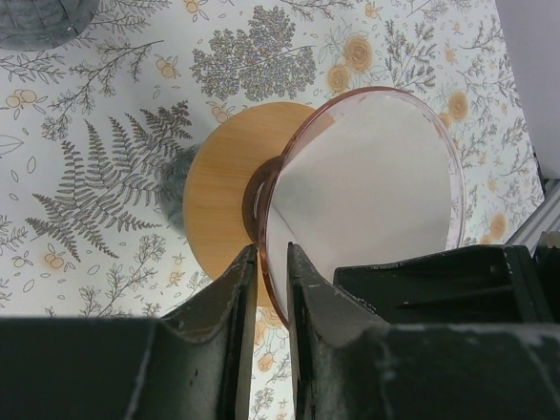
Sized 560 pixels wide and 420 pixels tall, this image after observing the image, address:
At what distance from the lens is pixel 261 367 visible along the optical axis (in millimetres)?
376

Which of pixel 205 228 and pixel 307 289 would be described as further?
pixel 205 228

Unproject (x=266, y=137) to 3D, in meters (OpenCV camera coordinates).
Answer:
(-0.008, -0.041, 0.211)

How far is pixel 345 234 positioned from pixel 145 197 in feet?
0.634

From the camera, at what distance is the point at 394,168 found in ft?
0.600

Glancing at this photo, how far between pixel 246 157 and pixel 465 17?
0.453 meters

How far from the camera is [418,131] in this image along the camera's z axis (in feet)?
0.564

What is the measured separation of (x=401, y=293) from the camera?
0.577 feet

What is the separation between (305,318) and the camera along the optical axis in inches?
3.23

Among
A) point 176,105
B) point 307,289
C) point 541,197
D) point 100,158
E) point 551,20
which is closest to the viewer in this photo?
point 307,289

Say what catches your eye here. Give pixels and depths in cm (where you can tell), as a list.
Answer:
- dark grey ribbed cone (22, 9): 21.9 cm
- white coffee filter (365, 190): 18.7 cm
- round orange disc (217, 190): 20.1 cm
- clear pinkish cone (451, 166)

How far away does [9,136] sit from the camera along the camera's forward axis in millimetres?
263

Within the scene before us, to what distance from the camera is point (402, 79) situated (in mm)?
447

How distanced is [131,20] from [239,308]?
29.2 cm

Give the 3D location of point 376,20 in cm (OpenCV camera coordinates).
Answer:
(10.9, -21.5, 41.9)

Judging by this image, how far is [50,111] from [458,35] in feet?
1.603

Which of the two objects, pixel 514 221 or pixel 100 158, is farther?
pixel 514 221

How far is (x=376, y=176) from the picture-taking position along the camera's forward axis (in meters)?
0.184
